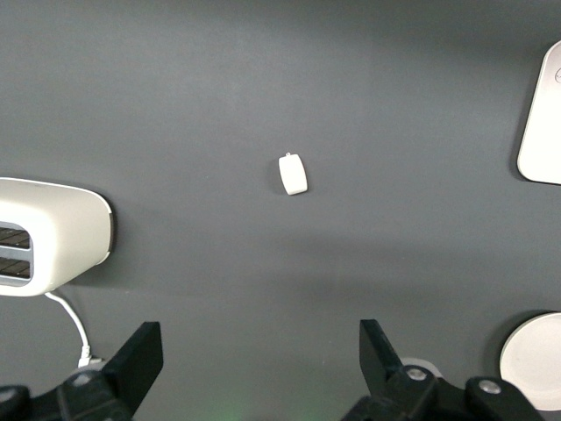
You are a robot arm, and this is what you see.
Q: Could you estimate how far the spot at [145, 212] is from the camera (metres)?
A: Roughly 0.586 m.
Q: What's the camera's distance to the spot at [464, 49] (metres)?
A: I'd say 0.527 m.
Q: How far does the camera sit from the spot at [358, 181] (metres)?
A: Estimated at 0.571 m.
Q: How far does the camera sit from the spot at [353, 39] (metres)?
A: Approximately 0.527 m.
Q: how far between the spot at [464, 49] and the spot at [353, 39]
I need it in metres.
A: They're about 0.174 m apart.
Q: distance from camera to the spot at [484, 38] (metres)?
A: It's 0.524 m away.
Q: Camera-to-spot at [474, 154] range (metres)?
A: The camera is 0.559 m from the spot at [474, 154].
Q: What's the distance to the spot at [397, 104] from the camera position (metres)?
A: It's about 0.545 m away.
